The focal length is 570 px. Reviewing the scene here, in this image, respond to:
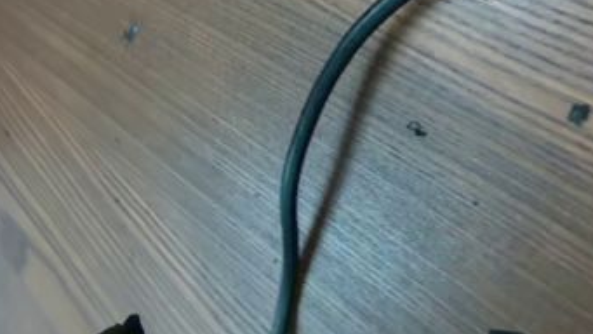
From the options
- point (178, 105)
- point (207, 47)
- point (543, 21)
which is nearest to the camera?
point (543, 21)

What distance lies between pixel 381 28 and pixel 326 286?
9.0 cm

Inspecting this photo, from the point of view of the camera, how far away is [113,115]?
27.2 cm

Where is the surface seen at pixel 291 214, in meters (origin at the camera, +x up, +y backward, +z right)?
(-0.016, -0.196, -0.001)

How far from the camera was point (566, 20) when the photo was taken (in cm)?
12.7

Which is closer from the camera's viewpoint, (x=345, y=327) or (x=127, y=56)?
(x=345, y=327)

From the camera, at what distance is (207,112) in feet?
0.732

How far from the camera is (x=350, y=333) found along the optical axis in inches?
7.63

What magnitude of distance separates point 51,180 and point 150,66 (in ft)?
0.430

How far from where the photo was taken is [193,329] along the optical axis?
261mm

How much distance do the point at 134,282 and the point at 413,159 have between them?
0.181 metres

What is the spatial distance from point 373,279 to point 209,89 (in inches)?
3.76

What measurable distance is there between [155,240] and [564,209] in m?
0.188

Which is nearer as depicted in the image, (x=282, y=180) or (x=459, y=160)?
(x=459, y=160)

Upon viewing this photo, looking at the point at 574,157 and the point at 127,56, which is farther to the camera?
the point at 127,56

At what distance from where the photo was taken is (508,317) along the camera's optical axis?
15.3cm

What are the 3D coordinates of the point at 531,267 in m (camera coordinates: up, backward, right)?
(-0.026, -0.145, 0.061)

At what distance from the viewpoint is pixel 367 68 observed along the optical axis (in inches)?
6.60

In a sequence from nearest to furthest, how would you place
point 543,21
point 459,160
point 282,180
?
point 543,21, point 459,160, point 282,180

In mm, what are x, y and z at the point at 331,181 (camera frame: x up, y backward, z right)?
(-5, -186, 12)

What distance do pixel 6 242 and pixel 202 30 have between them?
27.7 centimetres

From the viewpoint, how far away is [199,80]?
0.223 m

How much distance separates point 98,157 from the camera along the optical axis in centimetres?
29.0
